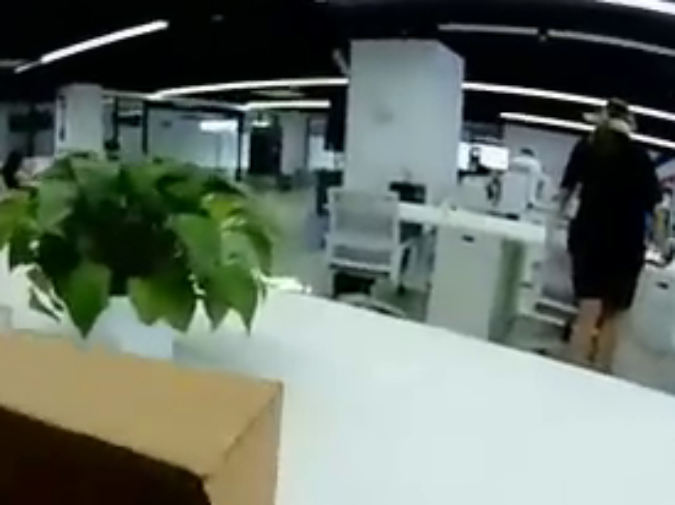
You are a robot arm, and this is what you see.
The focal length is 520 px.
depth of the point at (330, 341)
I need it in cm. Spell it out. eighty-six centimetres
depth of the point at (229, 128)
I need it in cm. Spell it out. five hundred fifty-nine centimetres
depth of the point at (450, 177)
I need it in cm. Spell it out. five hundred sixty-nine centimetres
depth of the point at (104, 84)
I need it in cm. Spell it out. five hundred thirty-eight centimetres
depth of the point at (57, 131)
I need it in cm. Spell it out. five hundred twenty-two centimetres
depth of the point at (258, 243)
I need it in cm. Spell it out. sixty-four centimetres
